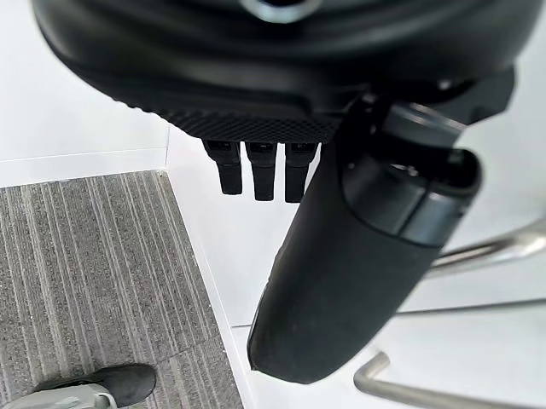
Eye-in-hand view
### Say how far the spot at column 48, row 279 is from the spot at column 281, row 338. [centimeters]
I get 62.5cm.

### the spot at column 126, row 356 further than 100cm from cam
nope

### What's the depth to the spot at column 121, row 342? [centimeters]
Estimated at 48.8cm.

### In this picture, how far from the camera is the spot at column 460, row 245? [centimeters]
It's roughly 12.1cm from the lens.

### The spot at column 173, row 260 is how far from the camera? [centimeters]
57.5cm.

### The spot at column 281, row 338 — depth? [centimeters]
That's 5.4cm.

